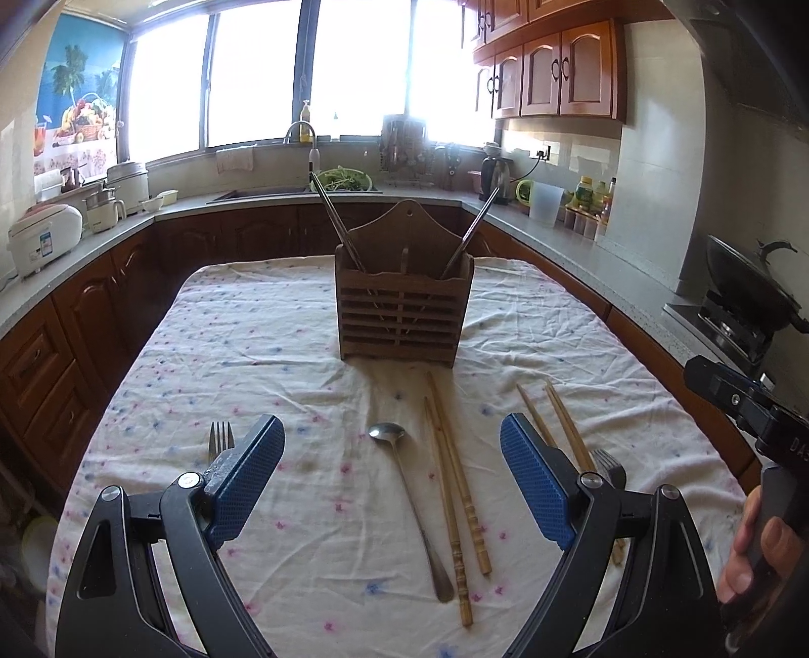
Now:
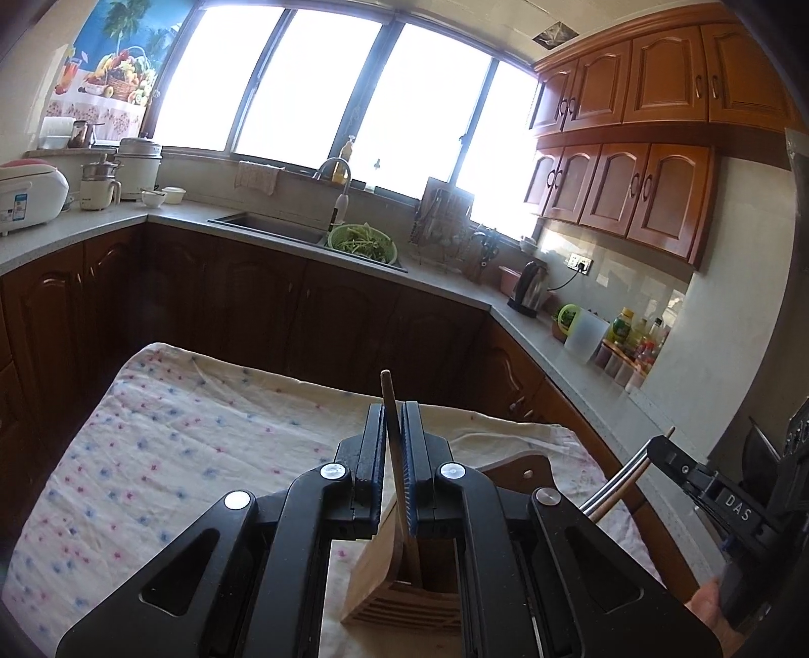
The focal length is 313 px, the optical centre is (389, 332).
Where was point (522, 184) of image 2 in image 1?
[470, 97]
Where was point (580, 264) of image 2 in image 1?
[539, 152]
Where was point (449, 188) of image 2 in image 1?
[404, 117]
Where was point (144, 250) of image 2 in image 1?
[159, 245]
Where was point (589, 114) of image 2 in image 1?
[504, 22]
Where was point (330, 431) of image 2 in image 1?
[329, 277]
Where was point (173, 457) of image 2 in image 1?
[228, 310]
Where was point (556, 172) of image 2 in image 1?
[494, 79]
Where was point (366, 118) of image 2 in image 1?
[314, 81]
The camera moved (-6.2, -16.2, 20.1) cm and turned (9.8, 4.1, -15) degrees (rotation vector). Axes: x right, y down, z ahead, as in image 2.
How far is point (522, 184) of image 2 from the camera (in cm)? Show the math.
Same point in image 1: (470, 97)
Lens distortion: too large to triangulate
Estimated depth ≈ 158.5 cm
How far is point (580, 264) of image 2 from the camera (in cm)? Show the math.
Same point in image 1: (539, 152)
Lens distortion: too large to triangulate
Estimated depth ≈ 140.8 cm
